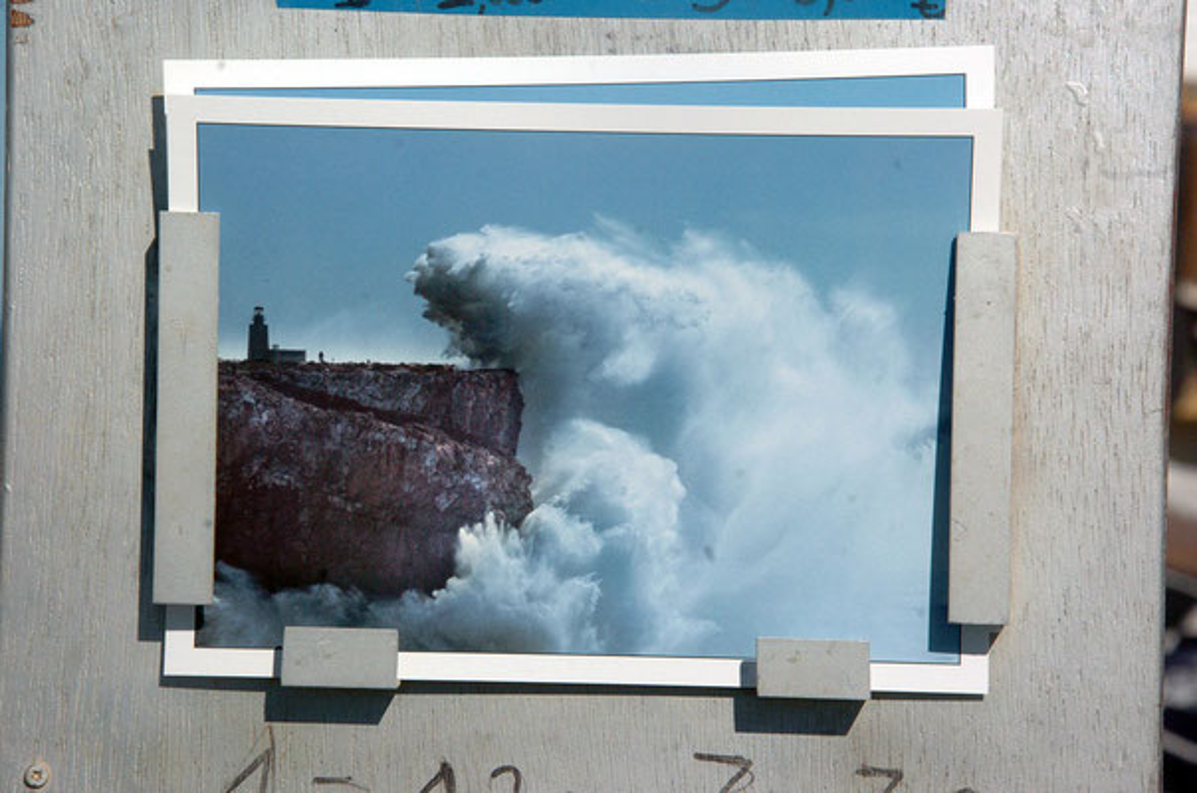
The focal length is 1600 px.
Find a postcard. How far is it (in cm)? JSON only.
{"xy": [585, 377], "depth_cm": 29.6}
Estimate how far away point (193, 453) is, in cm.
29.6
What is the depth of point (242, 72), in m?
0.30
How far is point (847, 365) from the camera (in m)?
0.30
